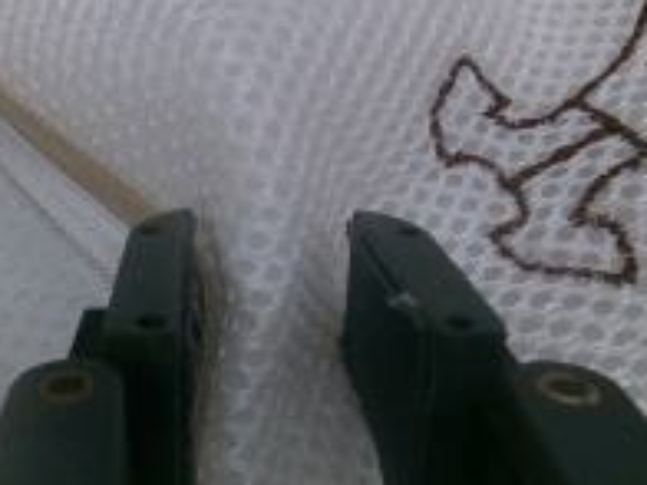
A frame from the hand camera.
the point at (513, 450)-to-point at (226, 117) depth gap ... 1.3 inches
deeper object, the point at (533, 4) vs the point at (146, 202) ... the point at (533, 4)
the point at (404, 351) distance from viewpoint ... 3.1 inches
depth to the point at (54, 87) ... 4.5 inches
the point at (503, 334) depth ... 2.9 inches
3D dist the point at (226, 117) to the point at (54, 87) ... 1.4 inches
